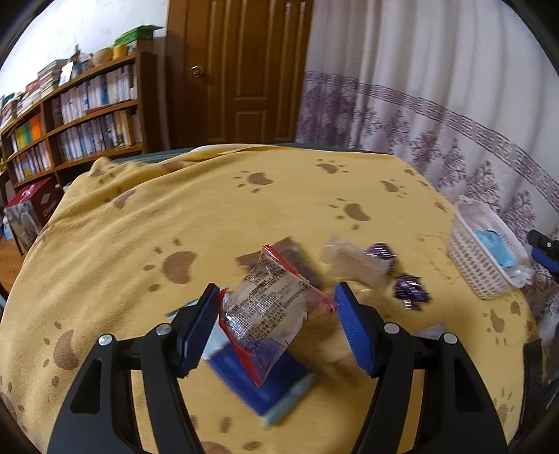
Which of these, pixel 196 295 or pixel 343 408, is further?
pixel 196 295

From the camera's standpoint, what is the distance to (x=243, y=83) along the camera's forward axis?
1.024 meters

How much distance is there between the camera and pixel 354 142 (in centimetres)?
86.1

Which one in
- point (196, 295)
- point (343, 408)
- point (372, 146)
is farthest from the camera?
point (372, 146)

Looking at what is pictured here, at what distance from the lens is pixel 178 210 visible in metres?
0.270

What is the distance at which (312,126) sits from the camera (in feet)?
3.151

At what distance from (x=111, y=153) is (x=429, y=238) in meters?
1.437

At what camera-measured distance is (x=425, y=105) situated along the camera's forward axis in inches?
15.89

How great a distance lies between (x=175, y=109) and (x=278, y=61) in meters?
0.674

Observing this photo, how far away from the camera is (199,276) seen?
205 millimetres

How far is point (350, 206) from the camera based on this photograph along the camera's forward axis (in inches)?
12.57

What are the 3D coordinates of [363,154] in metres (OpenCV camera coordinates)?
(0.210, -0.187, 0.476)

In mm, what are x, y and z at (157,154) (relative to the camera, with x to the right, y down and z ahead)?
(-282, -178, 426)

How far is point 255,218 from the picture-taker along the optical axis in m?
0.279

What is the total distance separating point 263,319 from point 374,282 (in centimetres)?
15.1

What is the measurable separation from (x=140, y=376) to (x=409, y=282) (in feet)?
0.879

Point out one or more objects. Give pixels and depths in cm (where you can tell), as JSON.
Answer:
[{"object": "white perforated plastic basket", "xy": [472, 264]}, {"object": "dark brown wrapper", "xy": [297, 258], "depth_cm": 21.9}, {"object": "clear rectangular packet", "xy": [353, 262]}, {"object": "flat dark blue packet", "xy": [268, 382]}, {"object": "yellow paw-print cloth", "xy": [245, 210], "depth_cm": 28.9}]

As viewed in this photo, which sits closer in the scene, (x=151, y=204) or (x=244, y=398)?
(x=244, y=398)
